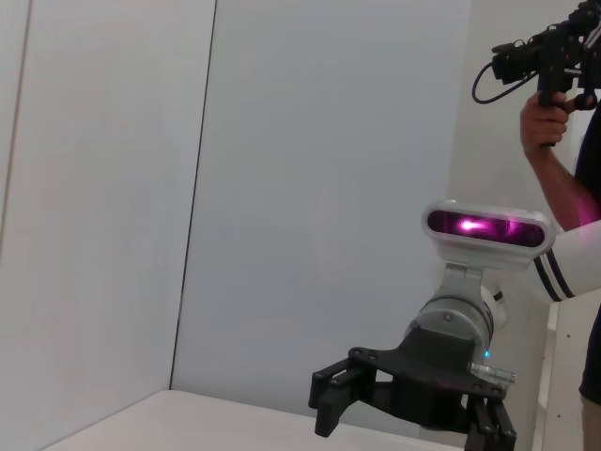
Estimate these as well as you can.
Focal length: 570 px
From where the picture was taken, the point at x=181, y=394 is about 0.875 m away.
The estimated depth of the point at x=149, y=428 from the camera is 0.727 m.
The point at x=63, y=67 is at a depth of 0.581 m.
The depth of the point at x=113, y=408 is 0.752 m.
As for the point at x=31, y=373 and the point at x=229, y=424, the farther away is the point at x=229, y=424.
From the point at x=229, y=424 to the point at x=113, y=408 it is 0.154 m.
